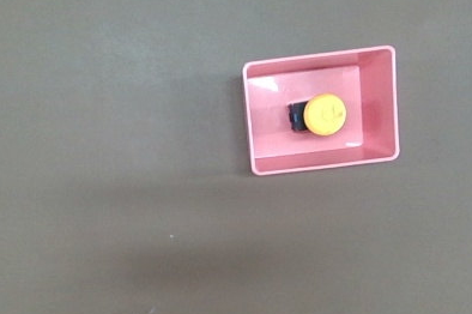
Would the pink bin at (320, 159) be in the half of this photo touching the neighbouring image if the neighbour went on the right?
yes
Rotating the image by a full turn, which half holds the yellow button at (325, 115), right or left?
right
